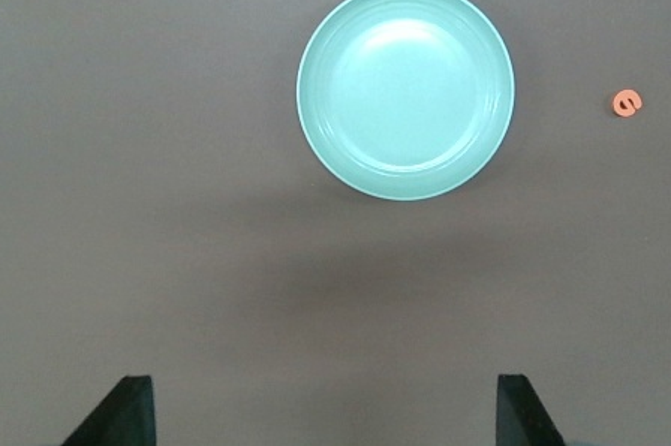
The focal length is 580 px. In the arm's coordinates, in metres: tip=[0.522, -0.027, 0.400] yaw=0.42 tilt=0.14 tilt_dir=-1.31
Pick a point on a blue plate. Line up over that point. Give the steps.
Blue plate: at (405, 86)
Where the gripper would land: (362, 139)
Gap right in the image: about 0.041 m
Gap up in the image: about 0.050 m
Image right, in the arm's axes = (cos(yaw), sin(yaw)) = (cos(0.42), sin(0.42)) = (0.913, 0.408)
Image up, in the arm's axes = (-sin(yaw), cos(yaw)) = (-0.408, 0.913)
Move = gap right * image right + gap up * image up = 0.041 * (0.913, 0.408) + 0.050 * (-0.408, 0.913) = (0.017, 0.062) m
New position = tip + move = (0.522, -0.027) + (0.017, 0.062) = (0.539, 0.035) m
Length of the move = sqrt(0.017^2 + 0.062^2) = 0.064 m
Lined up to begin with (within 0.02 m)? 0.064 >= 0.02, so no
